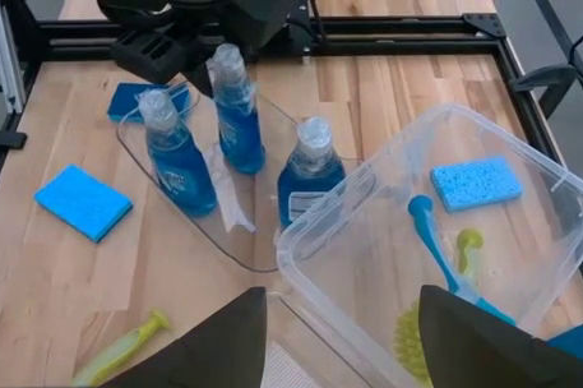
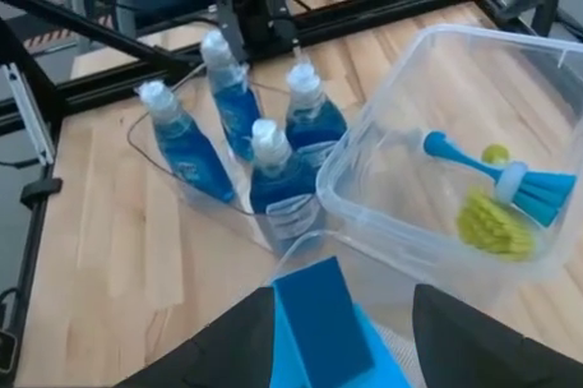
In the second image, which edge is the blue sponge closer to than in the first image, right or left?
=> right
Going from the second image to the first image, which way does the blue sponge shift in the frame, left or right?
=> left
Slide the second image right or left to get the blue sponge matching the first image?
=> left
